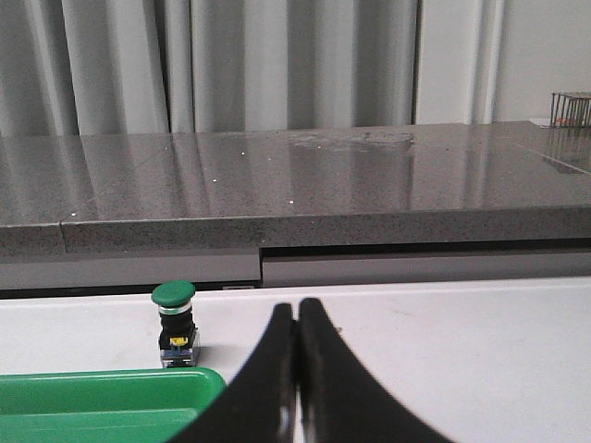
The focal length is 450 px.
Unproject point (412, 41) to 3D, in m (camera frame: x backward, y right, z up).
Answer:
(-1.050, 0.271, 0.417)

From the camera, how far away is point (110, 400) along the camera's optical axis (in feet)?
1.257

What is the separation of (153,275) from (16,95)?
0.811 m

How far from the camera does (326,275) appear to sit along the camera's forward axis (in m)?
0.571

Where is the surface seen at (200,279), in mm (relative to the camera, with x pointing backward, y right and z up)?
(-569, -119, -72)

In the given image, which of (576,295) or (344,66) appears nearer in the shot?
(576,295)

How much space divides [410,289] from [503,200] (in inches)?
6.22

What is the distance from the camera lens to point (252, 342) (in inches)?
18.43

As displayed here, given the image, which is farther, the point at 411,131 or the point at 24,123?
the point at 24,123

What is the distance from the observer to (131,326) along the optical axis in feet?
1.640

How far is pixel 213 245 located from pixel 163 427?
0.219m

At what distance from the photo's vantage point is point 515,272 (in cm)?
57.5

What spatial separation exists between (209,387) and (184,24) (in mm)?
892

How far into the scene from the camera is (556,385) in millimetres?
399

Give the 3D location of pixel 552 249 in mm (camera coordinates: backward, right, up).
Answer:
(-570, 317, -34)

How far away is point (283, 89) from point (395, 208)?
634 mm

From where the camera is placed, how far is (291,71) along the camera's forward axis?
107.5 centimetres

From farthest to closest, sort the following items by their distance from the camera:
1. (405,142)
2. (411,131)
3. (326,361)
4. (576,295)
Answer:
(411,131), (405,142), (576,295), (326,361)

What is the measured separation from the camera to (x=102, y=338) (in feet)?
1.583

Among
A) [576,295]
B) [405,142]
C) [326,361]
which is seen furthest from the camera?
[405,142]

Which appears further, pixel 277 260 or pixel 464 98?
pixel 464 98

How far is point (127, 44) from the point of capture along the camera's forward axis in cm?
103.9

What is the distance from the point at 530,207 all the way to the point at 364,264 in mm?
202
